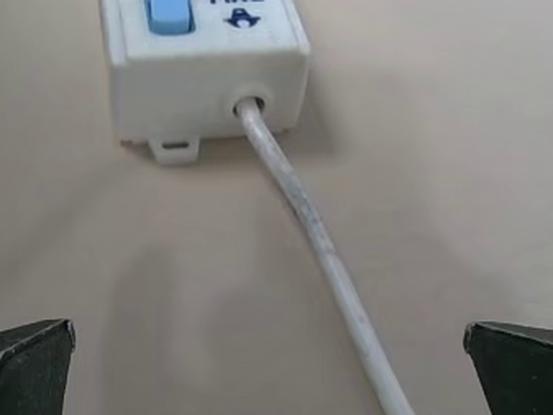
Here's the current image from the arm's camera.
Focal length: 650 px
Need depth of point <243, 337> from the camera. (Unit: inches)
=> About 6.7 inches.
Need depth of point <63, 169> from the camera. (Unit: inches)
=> About 7.8 inches.
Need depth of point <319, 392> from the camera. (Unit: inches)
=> About 6.5 inches.
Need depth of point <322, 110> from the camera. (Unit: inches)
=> About 9.2 inches.
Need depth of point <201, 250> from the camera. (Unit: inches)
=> About 7.4 inches.
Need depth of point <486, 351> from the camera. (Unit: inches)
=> About 4.0 inches.
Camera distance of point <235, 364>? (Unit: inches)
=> About 6.5 inches.
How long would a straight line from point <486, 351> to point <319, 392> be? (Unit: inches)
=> About 2.8 inches.
